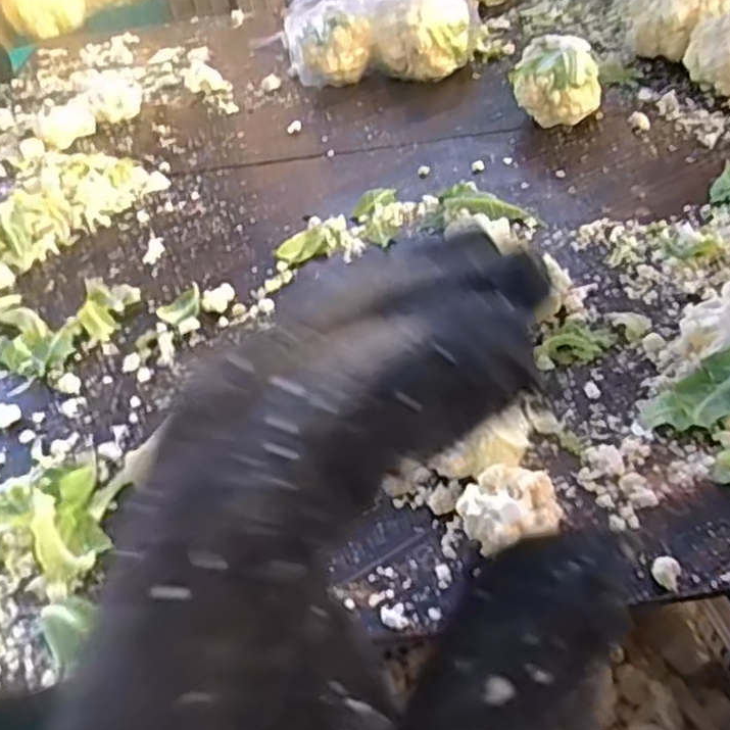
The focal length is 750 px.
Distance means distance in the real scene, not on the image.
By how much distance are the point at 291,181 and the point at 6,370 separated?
1.783 ft

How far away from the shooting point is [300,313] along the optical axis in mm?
1030

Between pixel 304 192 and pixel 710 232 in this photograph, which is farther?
pixel 304 192

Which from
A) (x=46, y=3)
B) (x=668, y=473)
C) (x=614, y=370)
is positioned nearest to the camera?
(x=668, y=473)

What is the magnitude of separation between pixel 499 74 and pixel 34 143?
3.063 feet

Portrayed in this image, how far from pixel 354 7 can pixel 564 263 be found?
0.784 m

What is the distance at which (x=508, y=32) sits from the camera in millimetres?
1650

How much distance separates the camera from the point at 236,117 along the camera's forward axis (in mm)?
1485

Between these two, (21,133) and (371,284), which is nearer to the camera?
(371,284)

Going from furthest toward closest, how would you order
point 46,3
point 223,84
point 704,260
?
point 46,3 → point 223,84 → point 704,260

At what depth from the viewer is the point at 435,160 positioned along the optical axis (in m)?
1.264

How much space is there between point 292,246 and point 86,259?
12.77 inches

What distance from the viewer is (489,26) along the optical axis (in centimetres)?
169.8

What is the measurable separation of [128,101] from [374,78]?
507mm

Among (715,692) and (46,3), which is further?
(46,3)

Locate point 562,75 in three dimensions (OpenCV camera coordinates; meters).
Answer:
(0.332, -0.489, 1.217)

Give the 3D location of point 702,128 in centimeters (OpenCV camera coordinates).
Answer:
(58.4, -40.9, 124.4)

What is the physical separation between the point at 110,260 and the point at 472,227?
0.550 m

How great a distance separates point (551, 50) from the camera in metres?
1.229

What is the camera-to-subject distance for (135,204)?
4.117 feet

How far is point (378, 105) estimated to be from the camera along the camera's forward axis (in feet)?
4.752

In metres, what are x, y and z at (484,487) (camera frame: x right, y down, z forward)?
(0.111, 0.112, 0.705)

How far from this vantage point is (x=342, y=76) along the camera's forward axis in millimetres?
1502
